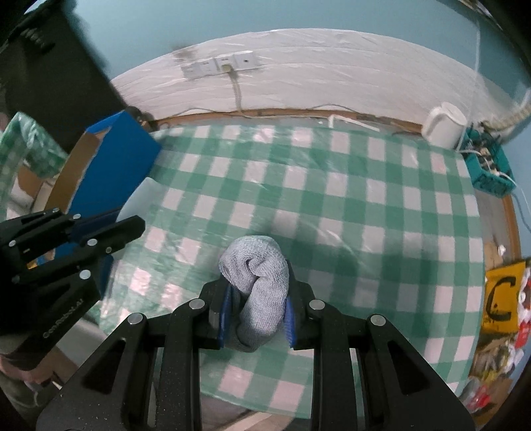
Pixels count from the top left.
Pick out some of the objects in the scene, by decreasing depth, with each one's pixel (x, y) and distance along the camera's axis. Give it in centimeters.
- white power outlet: [192, 71]; 70.3 cm
- white power outlet: [208, 67]; 67.9 cm
- white power outlet: [221, 60]; 64.4 cm
- white power outlet: [247, 59]; 62.5 cm
- blue cardboard box: [113, 155]; 25.1 cm

